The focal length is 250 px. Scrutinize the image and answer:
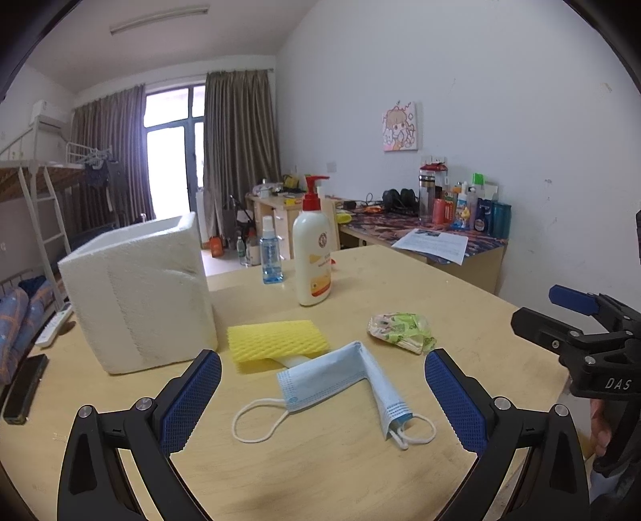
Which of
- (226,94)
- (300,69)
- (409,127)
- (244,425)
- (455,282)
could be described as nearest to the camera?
(244,425)

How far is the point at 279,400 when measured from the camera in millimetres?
215

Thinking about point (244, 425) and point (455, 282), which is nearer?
point (244, 425)

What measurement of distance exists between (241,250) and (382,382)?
9.012ft

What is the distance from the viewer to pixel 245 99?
2.794 metres

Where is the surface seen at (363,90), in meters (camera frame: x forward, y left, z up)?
(1.380, -0.296, 1.362)

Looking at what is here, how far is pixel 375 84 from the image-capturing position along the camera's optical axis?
4.118 feet

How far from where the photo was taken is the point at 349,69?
1419 millimetres

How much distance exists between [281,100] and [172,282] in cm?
363.1

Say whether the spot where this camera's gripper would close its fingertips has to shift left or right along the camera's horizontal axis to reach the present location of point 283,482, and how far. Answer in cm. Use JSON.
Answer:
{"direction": "left", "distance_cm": 3.0}

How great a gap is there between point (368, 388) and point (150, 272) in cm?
25.7

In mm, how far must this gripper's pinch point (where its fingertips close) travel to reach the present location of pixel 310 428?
116

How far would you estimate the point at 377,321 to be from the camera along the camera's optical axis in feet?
0.999

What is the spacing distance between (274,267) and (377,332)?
25.4 centimetres

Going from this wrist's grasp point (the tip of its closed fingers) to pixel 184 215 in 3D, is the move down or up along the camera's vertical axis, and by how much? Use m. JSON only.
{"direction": "up", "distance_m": 0.129}

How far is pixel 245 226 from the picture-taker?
113.27 inches

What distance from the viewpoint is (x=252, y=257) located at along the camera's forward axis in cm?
266.7

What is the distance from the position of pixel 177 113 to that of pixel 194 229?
3.897 m

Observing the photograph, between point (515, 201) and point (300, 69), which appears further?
point (300, 69)

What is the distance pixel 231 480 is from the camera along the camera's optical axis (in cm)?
13.6

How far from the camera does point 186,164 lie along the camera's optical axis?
2940mm

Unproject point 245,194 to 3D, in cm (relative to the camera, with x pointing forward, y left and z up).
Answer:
(321.3, 107.8, 118.9)

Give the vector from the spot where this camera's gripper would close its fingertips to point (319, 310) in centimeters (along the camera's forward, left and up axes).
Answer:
(24.9, 0.4, -1.4)

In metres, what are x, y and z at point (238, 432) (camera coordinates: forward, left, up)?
(0.183, 0.076, -0.139)

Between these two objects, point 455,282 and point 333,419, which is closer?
point 333,419

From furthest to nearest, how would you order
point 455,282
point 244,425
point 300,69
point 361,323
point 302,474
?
point 300,69 > point 455,282 > point 361,323 > point 244,425 > point 302,474

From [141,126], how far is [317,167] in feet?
8.996
